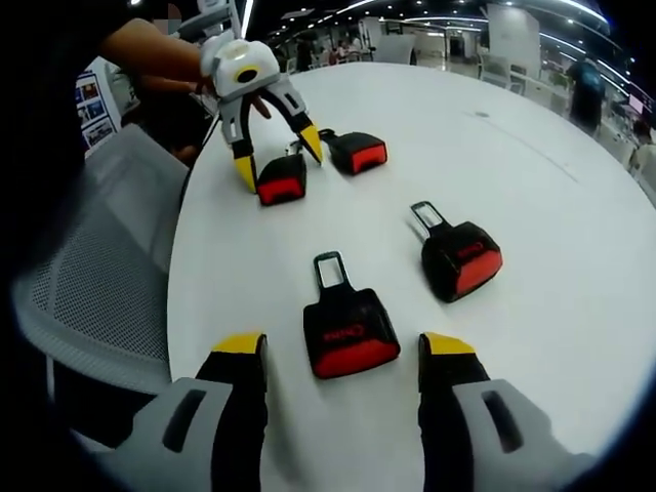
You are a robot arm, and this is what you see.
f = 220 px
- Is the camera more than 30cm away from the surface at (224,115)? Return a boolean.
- false
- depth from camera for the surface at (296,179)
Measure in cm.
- Maybe 21.3cm.
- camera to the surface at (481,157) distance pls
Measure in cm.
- It's roughly 23.2cm from the lens.
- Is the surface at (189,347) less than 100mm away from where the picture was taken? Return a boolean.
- false
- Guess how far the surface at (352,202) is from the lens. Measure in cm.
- Roughly 21.1cm from the viewpoint.
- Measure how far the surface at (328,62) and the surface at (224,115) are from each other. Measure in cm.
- Roughly 459.5cm.
